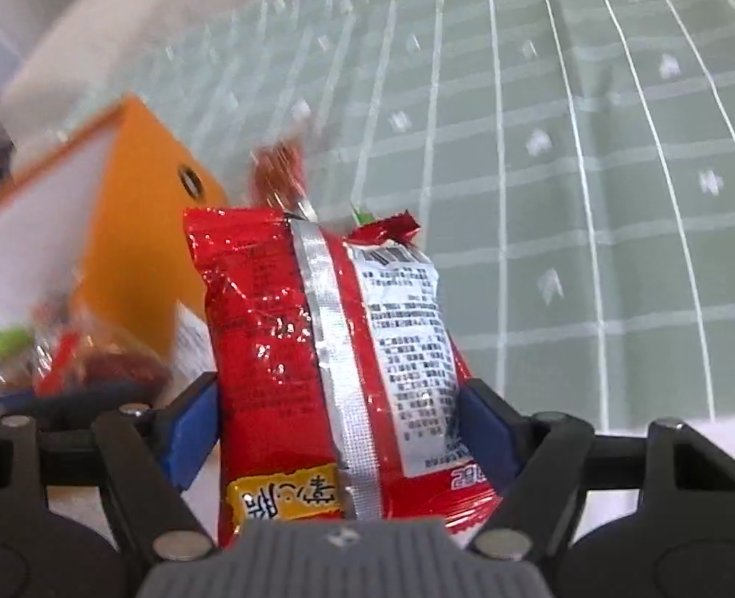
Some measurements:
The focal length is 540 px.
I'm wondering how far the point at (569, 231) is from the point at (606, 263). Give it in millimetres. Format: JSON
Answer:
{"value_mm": 28}
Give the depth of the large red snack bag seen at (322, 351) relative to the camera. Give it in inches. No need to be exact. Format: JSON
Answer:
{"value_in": 5}
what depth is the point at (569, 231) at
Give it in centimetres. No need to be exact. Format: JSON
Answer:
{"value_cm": 27}
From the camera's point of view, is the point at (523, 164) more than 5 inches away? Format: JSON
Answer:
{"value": true}
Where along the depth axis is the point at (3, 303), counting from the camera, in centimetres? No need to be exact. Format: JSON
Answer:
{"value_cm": 46}
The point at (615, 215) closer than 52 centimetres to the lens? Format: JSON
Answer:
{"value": true}
